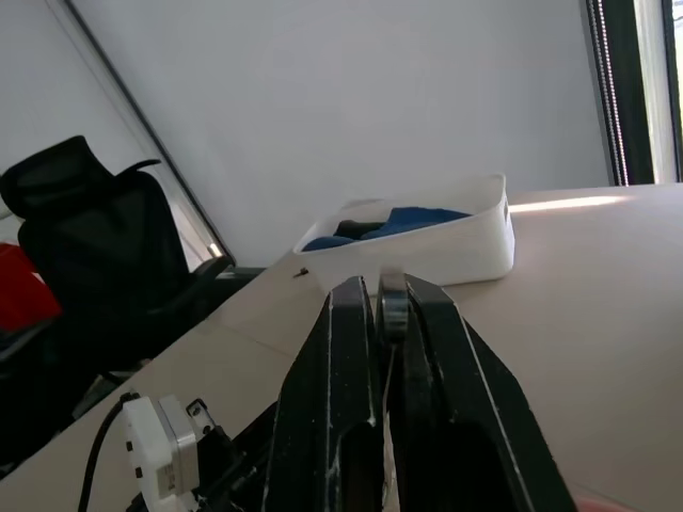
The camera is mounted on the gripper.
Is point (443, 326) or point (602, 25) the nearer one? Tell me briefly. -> Point (443, 326) is nearer.
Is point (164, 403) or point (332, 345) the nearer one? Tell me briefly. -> Point (332, 345) is nearer.
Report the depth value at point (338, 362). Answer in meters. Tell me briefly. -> I'd say 0.066 metres.
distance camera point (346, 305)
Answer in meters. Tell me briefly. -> The depth is 0.080 metres.
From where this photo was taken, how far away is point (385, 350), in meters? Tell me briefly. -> Its depth is about 0.071 metres.
